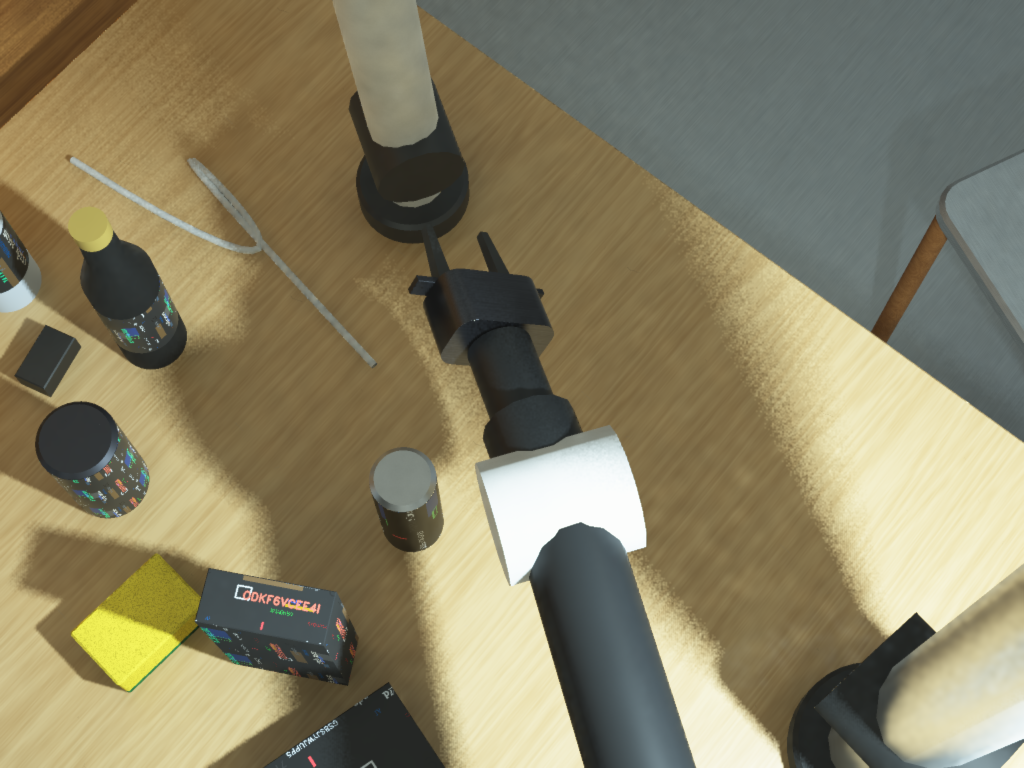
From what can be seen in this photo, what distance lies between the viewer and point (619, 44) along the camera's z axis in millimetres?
2557

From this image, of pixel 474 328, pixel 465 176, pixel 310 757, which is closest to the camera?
pixel 474 328

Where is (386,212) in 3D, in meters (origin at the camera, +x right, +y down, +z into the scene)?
(-0.113, -0.154, 1.418)

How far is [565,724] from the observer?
1.29 meters

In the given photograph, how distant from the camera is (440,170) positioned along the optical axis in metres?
1.34

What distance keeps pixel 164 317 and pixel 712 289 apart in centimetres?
48.6

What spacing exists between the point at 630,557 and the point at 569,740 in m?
0.16

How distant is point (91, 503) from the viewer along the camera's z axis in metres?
1.31

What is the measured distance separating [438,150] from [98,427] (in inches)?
14.10

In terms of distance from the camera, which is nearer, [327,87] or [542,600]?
[542,600]

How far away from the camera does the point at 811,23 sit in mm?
2570

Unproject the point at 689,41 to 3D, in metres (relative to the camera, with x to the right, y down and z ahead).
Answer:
(0.288, -0.556, 2.559)

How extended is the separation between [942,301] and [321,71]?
123.2 centimetres

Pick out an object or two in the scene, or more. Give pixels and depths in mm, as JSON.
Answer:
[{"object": "box", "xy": [278, 626], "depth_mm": 1148}, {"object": "sponge", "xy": [140, 623], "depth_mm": 1284}]

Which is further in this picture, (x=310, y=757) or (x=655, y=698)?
(x=310, y=757)

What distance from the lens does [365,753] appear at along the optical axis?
1.23 metres

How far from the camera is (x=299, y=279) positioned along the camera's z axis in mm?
1428

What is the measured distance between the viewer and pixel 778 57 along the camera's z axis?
2.55 meters
